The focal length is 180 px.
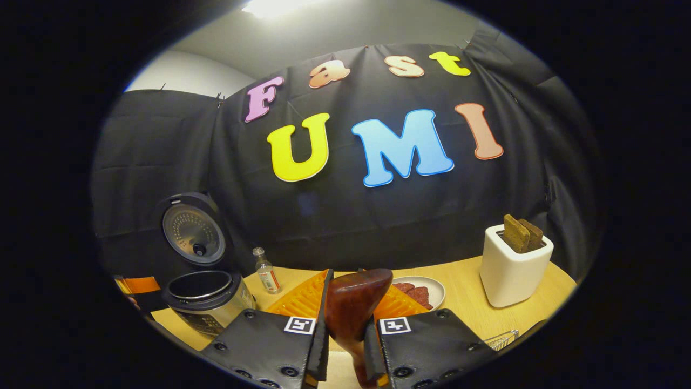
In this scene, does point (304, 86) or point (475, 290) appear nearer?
point (475, 290)

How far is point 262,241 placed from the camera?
0.743 meters

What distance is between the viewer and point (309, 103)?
668mm

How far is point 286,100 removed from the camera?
27.39 inches

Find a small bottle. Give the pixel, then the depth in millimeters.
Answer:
(265, 273), 471 millimeters

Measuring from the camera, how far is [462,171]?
53.6cm

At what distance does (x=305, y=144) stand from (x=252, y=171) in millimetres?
312

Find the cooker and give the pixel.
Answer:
(208, 294)

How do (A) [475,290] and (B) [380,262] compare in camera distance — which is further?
(B) [380,262]

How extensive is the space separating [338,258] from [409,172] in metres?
0.461

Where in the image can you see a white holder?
(513, 270)

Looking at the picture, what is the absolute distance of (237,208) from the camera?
2.507 feet

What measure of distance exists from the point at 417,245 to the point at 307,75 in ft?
3.406

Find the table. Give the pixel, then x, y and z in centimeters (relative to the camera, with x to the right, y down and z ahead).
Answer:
(464, 302), at (28.5, 28.7, 27.2)

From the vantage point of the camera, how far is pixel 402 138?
58.6cm

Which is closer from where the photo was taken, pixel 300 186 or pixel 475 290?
pixel 475 290

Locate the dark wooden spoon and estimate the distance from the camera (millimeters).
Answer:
[353,302], 60 millimeters

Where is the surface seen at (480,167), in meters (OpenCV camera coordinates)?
(0.520, -0.138, 0.516)

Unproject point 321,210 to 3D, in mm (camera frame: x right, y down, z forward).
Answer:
(-99, 55, 663)

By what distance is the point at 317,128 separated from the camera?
65.7 cm

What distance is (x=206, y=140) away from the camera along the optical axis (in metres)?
0.754

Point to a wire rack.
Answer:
[499,340]

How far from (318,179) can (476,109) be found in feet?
2.611
